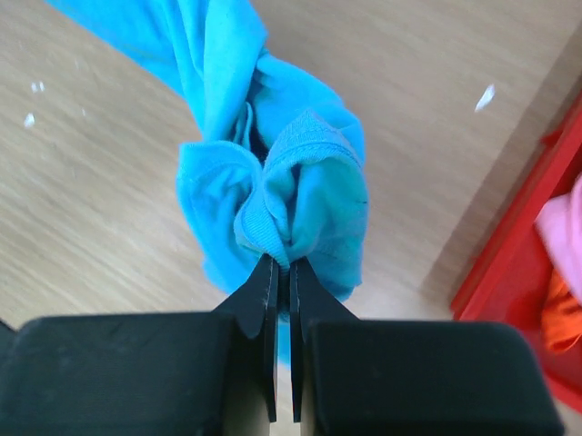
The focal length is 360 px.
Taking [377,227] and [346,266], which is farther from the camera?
[377,227]

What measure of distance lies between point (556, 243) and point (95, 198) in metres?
0.507

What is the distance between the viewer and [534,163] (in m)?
0.377

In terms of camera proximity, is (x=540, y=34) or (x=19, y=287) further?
(x=19, y=287)

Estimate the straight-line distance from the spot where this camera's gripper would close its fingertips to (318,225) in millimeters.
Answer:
28

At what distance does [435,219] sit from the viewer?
38.5 cm

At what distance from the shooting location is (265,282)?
106 mm

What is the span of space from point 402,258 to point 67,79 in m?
0.450

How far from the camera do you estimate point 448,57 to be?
0.390 meters

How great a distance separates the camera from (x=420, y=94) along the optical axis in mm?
392

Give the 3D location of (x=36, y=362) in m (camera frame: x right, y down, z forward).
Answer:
(-0.023, 0.013, 0.031)

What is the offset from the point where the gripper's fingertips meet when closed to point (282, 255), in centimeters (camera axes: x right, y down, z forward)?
(-0.1, -0.5, -2.5)

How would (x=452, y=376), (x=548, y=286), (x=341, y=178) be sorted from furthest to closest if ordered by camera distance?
1. (x=548, y=286)
2. (x=341, y=178)
3. (x=452, y=376)

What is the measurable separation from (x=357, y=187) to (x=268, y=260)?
42 millimetres

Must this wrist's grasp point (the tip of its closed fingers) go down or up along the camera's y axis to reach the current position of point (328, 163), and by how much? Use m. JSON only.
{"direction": "up", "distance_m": 0.037}

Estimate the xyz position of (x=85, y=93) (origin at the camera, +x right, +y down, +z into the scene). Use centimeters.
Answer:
(-25.1, -15.1, 42.7)

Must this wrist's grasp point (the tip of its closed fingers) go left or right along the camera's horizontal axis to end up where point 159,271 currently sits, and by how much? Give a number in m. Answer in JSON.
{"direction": "left", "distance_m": 0.151}

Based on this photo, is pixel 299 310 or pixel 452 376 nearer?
pixel 452 376

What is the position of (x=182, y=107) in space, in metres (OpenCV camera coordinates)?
(-0.129, -0.129, 0.415)

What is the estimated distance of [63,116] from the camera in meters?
0.428

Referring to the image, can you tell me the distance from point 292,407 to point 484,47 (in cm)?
44.3

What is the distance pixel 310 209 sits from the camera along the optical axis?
4.99 inches

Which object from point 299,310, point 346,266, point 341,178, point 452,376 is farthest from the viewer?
point 346,266

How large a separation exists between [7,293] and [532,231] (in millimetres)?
605

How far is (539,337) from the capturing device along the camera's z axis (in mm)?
367

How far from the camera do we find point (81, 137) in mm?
425

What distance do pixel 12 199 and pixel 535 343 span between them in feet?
2.028
